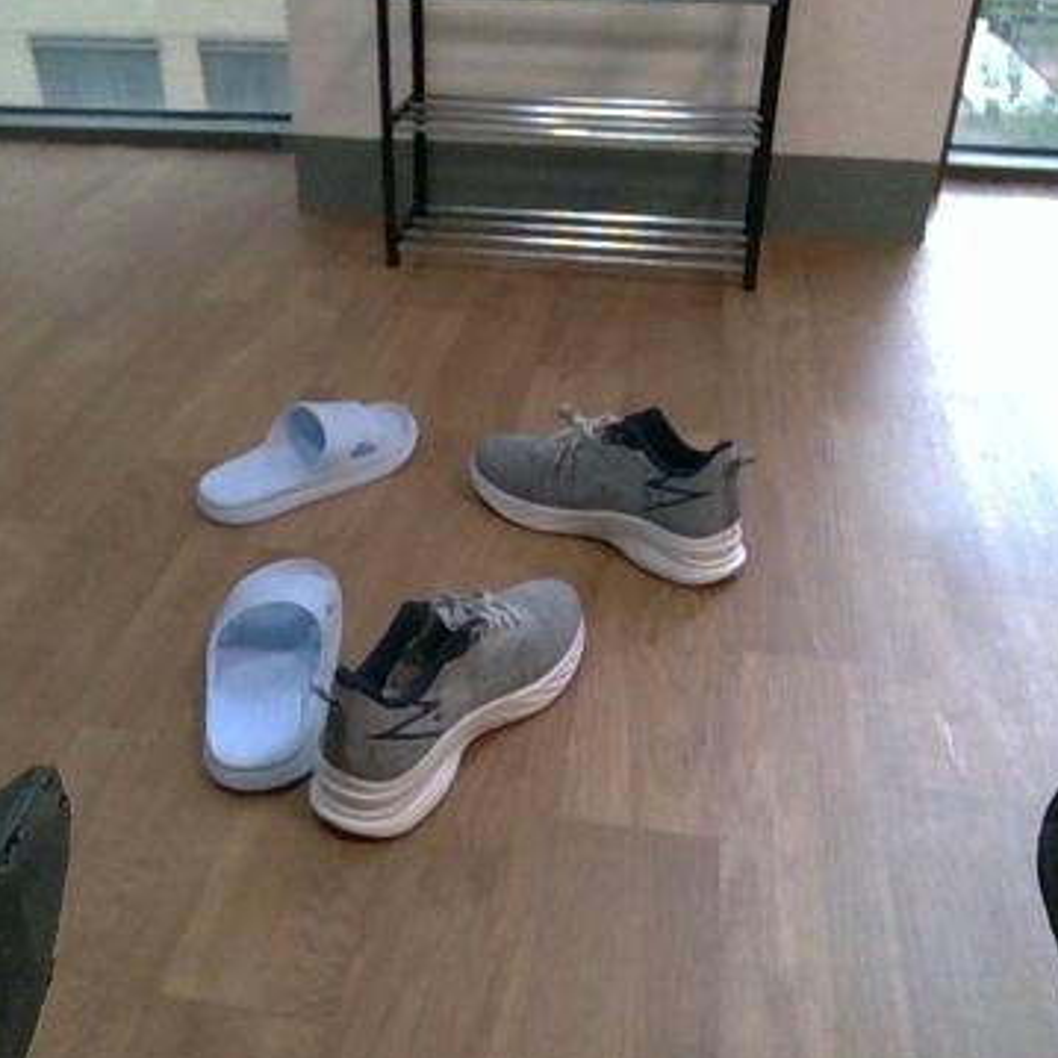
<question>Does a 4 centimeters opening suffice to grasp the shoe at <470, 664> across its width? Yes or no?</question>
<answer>No.</answer>
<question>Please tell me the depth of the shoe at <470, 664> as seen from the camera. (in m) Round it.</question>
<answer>0.76 meters.</answer>
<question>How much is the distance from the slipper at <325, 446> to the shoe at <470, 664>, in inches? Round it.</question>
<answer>15 inches.</answer>
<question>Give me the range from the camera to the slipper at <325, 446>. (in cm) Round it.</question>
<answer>108 centimeters.</answer>
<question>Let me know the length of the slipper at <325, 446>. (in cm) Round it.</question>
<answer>21 centimeters.</answer>
